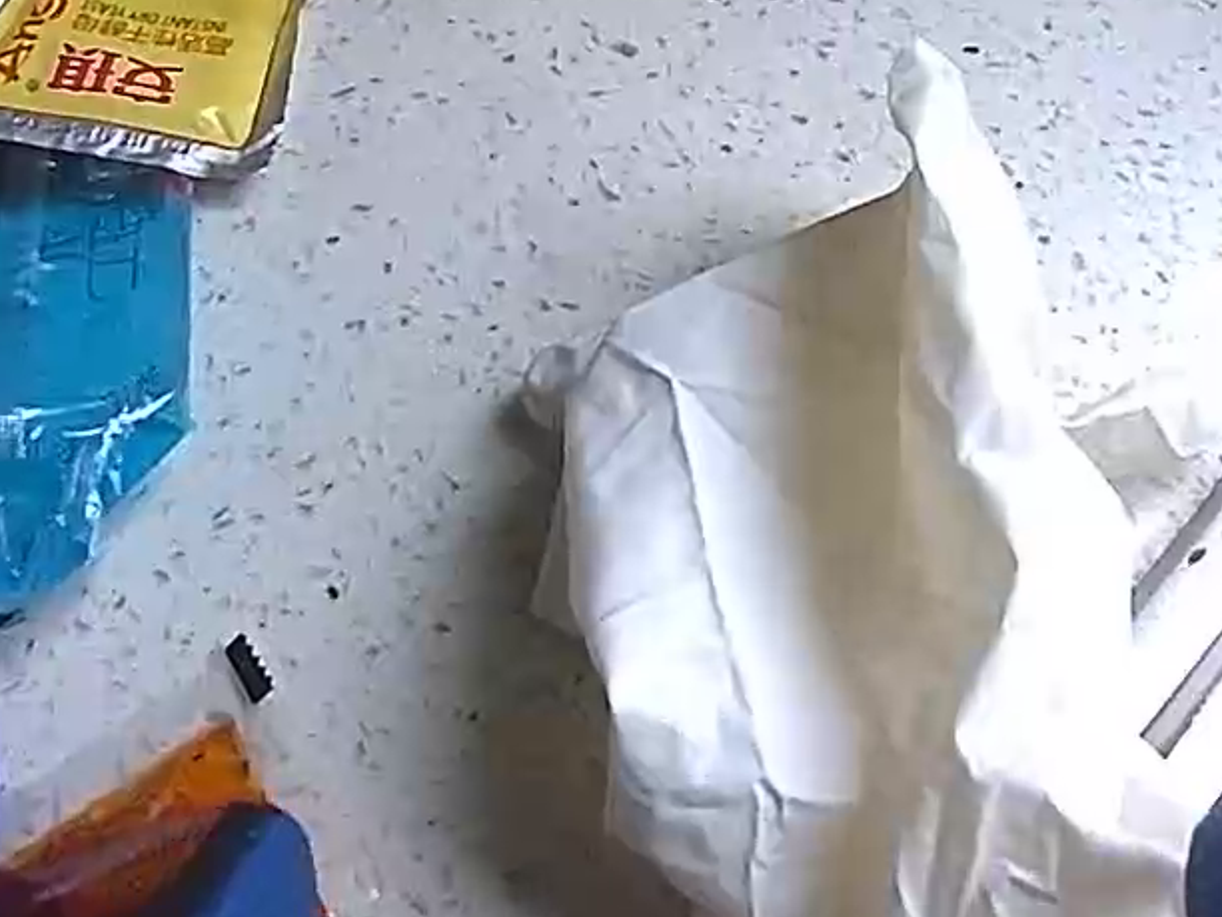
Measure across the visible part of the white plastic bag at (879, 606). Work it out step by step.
Physical size ≈ 5.9 cm
Opposite edges: (609, 695), (1129, 525)
Size in the image = √((1129 − 609)² + (695 − 525)²) = 547 px
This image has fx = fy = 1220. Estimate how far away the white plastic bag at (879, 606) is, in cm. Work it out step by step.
Depth = focal length × physical size ÷ size in the image = 1220 × 5.9 ÷ 547 = 13.2 cm
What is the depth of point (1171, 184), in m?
0.208
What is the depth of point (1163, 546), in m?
0.177
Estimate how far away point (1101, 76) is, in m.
0.218
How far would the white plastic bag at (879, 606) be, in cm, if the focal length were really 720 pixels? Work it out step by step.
Depth = focal length × physical size ÷ size in the image = 720 × 5.9 ÷ 547 = 7.8 cm
